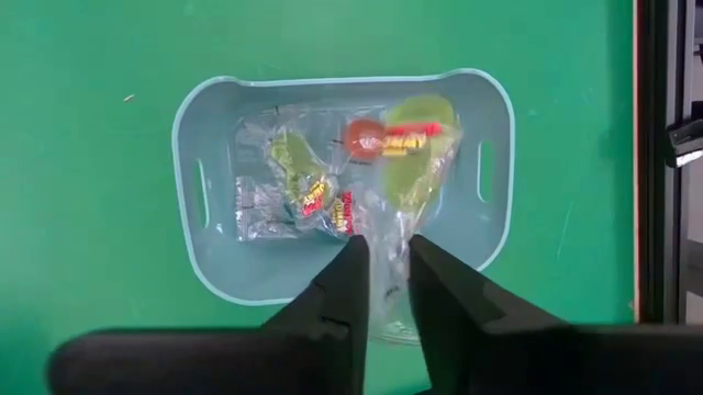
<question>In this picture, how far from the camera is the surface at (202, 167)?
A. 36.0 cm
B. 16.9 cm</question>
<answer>B.</answer>
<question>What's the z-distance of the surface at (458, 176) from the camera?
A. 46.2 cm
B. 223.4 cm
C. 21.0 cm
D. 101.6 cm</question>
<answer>C.</answer>
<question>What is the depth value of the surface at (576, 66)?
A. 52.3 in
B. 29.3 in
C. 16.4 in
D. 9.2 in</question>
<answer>D.</answer>
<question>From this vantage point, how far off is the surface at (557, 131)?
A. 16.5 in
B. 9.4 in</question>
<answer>B.</answer>
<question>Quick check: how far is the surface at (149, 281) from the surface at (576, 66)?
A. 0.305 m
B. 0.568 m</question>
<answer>A.</answer>
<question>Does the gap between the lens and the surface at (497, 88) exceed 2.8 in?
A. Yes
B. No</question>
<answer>A.</answer>
